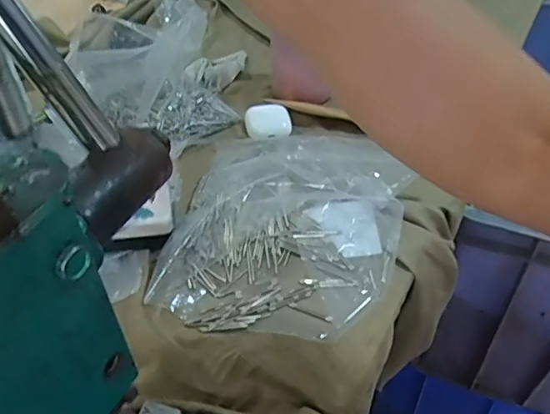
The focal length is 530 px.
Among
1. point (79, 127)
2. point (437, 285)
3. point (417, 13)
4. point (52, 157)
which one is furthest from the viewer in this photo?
point (437, 285)

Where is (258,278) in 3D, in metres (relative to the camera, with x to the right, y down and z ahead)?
(-0.014, 0.060, 0.447)

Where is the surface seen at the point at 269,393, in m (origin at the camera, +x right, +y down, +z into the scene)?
(-0.004, 0.130, 0.370)

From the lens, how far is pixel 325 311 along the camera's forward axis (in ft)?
1.381

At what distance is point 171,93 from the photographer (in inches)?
22.27

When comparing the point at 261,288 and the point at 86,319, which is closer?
the point at 86,319

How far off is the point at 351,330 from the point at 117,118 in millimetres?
340

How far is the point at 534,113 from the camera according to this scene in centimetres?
24.6

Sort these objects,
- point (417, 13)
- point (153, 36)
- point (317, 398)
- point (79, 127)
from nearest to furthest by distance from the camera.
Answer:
point (79, 127), point (417, 13), point (317, 398), point (153, 36)

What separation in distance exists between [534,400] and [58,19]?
3.268 feet

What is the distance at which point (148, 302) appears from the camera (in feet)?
1.384

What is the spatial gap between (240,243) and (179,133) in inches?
6.47

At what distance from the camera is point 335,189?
1.600ft

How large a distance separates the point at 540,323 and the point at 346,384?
0.380 meters

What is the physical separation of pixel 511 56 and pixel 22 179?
0.217m

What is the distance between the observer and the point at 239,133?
0.584 meters

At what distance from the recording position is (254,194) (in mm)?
502

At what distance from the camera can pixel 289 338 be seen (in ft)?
1.319

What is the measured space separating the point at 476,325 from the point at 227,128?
0.410 metres

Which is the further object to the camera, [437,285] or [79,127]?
[437,285]

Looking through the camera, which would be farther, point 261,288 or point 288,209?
point 288,209

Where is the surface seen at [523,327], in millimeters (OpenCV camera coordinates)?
(311, 151, 662)

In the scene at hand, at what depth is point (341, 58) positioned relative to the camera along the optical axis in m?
0.231
